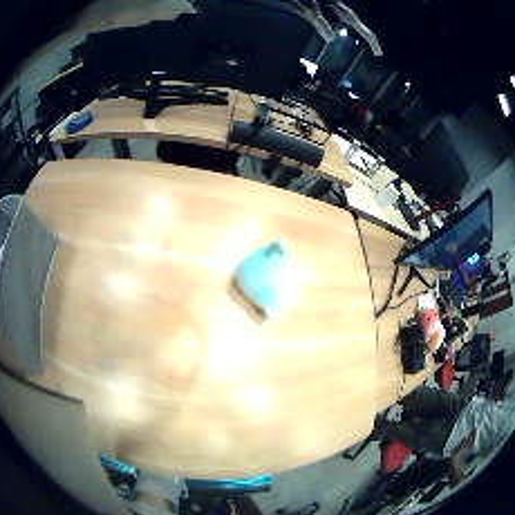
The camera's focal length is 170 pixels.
- Can the hand, opened 40mm, get around the light blue soft toy at (263, 274)? True or false?
= false
- Need depth of the light blue soft toy at (263, 274) from the camera. Give it in millimetres. Number only.
= 270
